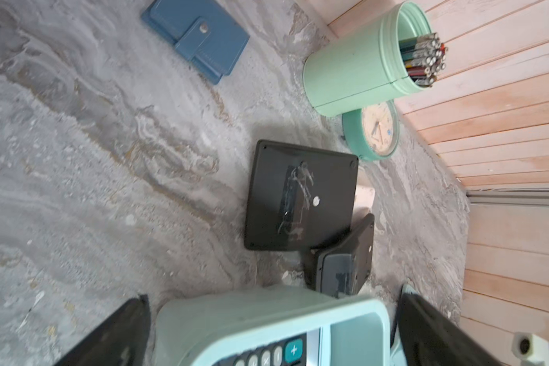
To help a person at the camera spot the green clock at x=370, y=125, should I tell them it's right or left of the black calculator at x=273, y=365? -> right
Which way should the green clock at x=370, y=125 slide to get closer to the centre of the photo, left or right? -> left
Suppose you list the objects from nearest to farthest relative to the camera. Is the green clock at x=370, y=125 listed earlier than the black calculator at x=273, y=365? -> no
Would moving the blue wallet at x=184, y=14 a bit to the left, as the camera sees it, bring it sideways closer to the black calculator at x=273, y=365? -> no
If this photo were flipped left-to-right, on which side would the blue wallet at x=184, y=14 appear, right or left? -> right
